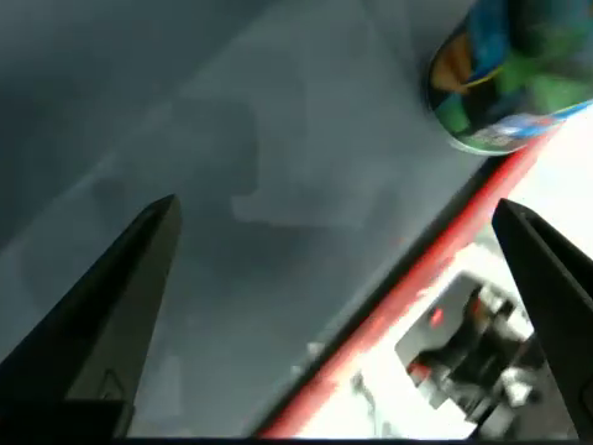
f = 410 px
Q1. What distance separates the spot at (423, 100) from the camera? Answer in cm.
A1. Roughly 20.9 centimetres.

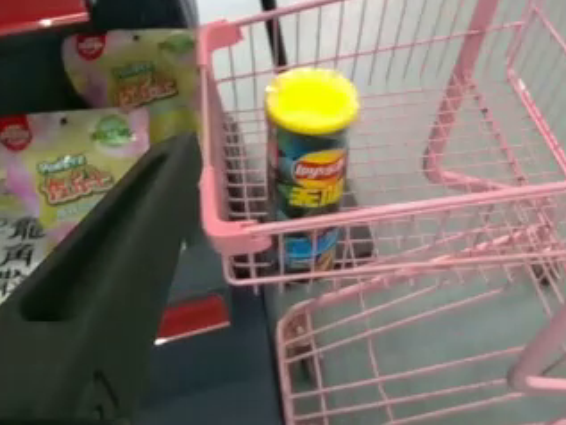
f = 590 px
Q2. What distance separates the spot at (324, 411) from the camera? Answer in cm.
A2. Roughly 99.7 centimetres.

